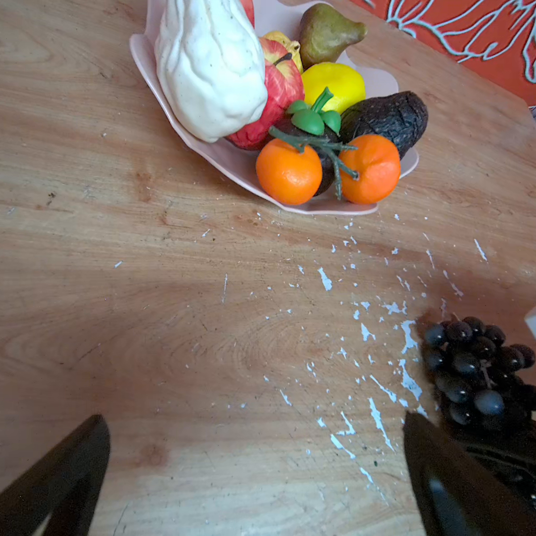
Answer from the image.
Q: What's the distance to the yellow lemon at x=335, y=77 from the camera position? I need it in metres. Round it.
A: 0.26 m.
Q: Please identify which of the rough avocado at x=395, y=116 and the fruit bowl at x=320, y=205 is closest to the gripper fingertips.
A: The fruit bowl.
Q: quick check: the yellow lemon at x=335, y=77 left or right of the tool tip
A: Right.
